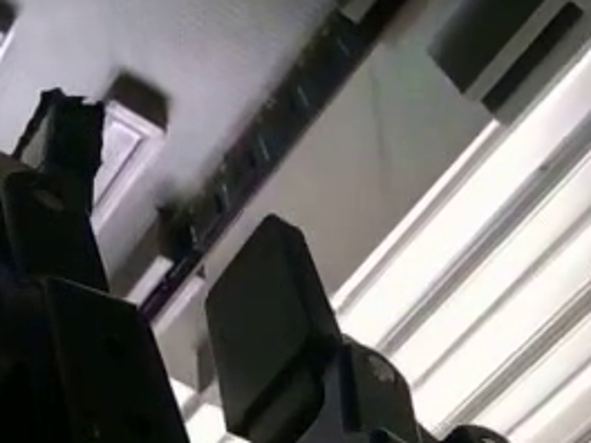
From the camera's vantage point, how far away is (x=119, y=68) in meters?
0.224

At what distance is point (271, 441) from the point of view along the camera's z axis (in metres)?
0.125

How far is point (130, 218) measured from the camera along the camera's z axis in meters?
0.245

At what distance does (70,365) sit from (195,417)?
218mm

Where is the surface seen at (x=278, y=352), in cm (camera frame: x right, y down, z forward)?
(-0.3, 1.9, 13.1)

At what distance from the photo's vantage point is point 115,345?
0.089 metres

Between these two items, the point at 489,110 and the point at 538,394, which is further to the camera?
the point at 538,394

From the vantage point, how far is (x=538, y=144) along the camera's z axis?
0.261 meters

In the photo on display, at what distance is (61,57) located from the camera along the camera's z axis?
220 mm

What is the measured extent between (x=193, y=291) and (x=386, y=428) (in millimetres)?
127

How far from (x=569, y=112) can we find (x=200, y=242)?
0.352ft

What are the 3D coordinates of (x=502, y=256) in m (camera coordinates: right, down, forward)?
(0.060, 0.011, 0.278)

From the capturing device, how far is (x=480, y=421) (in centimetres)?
30.8

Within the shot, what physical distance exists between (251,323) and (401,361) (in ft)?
0.521

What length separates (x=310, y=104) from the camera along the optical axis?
218 mm

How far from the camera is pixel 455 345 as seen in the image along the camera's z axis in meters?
0.293

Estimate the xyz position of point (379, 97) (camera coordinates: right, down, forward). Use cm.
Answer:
(2.1, -3.2, 23.9)

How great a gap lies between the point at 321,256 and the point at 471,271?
49mm

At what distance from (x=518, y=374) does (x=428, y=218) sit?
0.227ft
